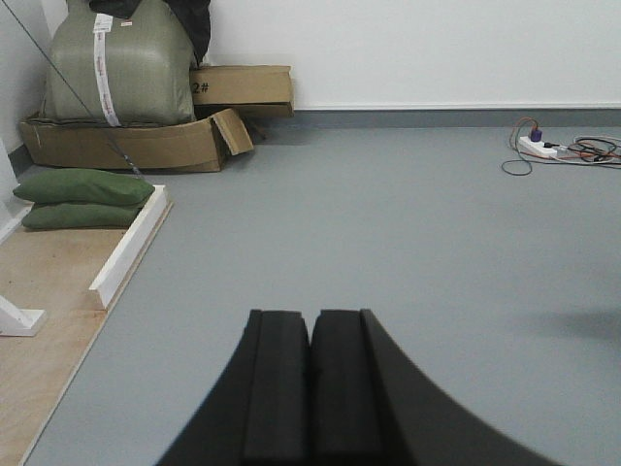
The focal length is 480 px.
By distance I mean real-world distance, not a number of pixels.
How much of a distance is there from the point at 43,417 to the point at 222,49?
76.94 inches

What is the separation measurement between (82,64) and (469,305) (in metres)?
1.798

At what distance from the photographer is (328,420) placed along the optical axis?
99mm

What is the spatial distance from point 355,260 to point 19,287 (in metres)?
1.089

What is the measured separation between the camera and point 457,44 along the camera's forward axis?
97.12 inches

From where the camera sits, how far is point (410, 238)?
1.763 m

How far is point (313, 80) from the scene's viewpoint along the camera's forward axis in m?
2.606

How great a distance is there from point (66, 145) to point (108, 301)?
106.6 cm

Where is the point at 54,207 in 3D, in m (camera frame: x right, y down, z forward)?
(-0.958, -0.035, 1.817)

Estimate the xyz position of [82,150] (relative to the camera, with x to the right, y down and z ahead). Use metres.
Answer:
(-1.041, -0.301, 2.216)

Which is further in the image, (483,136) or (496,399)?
(483,136)

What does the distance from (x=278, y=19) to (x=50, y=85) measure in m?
1.108

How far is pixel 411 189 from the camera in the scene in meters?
2.085

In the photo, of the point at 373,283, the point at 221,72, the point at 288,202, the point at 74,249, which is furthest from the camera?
the point at 221,72

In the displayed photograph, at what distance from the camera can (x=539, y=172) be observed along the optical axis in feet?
7.222

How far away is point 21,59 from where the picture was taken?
7.556 ft

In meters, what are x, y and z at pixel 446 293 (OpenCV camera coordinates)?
(0.422, 0.239, 1.497)

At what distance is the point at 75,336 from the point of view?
1.359 meters

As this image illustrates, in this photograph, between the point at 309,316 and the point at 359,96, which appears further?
the point at 359,96

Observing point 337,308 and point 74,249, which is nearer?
point 337,308

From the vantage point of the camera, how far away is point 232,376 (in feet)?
0.361

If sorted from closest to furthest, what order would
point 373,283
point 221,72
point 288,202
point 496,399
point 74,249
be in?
point 496,399 → point 373,283 → point 74,249 → point 288,202 → point 221,72

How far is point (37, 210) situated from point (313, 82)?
4.872ft
